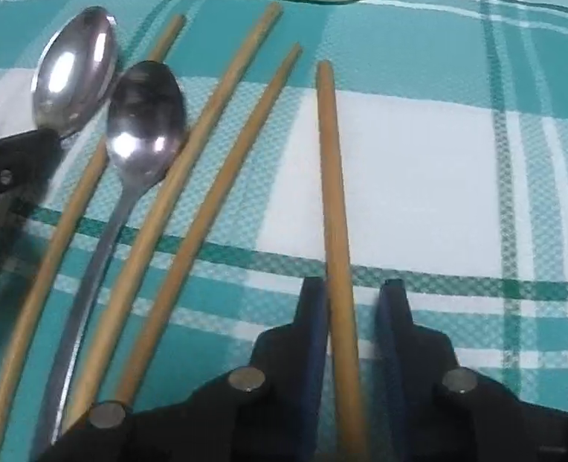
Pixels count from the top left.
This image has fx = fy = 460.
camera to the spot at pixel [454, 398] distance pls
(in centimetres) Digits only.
7.5
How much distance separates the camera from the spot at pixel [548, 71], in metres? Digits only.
0.171
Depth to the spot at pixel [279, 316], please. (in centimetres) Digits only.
12.8
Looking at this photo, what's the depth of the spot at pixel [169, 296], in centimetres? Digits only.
13.1
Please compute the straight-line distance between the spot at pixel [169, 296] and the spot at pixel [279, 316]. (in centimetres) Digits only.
3.3
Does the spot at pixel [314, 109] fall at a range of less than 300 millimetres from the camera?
yep
